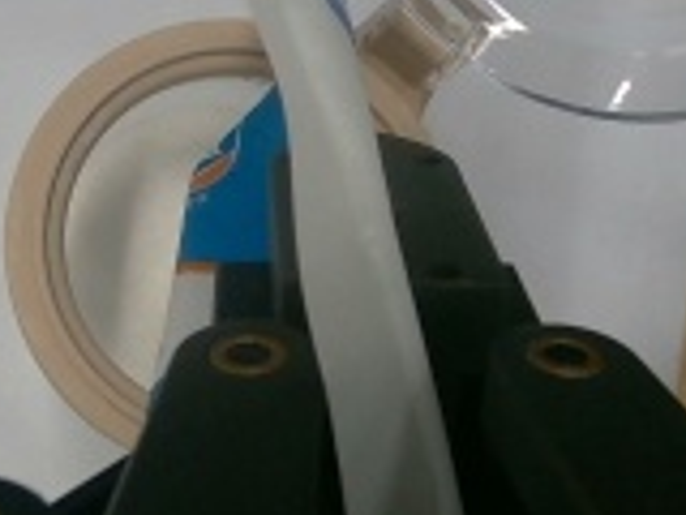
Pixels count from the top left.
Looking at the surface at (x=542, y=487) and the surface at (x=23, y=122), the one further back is the surface at (x=23, y=122).
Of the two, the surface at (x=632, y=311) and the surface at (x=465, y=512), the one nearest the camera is the surface at (x=465, y=512).
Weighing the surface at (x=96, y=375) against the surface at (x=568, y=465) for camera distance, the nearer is the surface at (x=568, y=465).
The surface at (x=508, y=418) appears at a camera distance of 0.073 m.
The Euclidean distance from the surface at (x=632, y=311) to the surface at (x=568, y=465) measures 0.231 m.
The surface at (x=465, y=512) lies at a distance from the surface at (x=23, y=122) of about 0.197 m.
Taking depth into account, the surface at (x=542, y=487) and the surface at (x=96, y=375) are 0.099 m apart.
